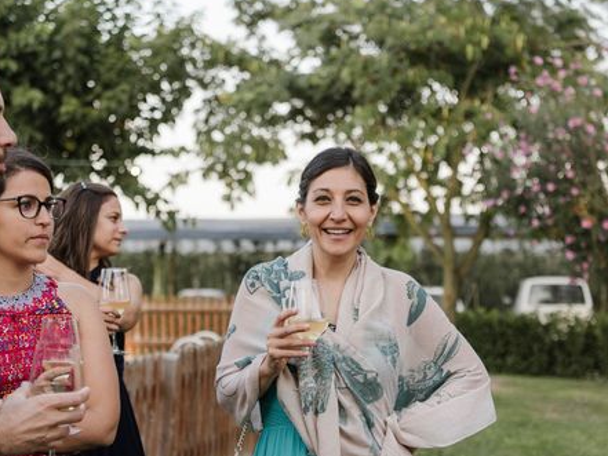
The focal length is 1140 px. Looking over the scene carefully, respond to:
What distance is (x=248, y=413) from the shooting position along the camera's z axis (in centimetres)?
381

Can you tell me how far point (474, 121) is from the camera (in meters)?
19.9

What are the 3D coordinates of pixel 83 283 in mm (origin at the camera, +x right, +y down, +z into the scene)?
(-1024, 256, 5293)

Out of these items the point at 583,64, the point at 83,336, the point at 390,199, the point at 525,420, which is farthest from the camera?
the point at 390,199

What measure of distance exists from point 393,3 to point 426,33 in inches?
45.9

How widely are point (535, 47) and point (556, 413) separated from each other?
748cm

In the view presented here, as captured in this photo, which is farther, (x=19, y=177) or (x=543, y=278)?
(x=543, y=278)

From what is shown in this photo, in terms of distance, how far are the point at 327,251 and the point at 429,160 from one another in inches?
663

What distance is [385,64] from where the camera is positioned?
66.0 feet

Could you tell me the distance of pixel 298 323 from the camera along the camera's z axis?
3.50 m

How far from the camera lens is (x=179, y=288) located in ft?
89.8

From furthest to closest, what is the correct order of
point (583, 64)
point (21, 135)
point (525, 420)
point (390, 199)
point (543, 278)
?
point (543, 278), point (390, 199), point (583, 64), point (525, 420), point (21, 135)

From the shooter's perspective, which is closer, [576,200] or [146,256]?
[576,200]

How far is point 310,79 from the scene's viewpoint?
68.1 feet

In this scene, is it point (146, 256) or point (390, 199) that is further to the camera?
point (146, 256)

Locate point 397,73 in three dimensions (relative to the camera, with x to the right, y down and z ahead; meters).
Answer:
(1.68, -2.76, 20.47)

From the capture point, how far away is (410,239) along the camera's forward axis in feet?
75.8

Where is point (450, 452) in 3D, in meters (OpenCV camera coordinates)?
(1.55, 2.38, 11.94)

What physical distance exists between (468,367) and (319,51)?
17.8 meters

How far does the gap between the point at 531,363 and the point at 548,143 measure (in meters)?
6.75

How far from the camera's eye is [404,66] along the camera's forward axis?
20.4 meters

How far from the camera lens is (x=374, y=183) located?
13.5 ft

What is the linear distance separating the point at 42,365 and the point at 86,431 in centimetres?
49
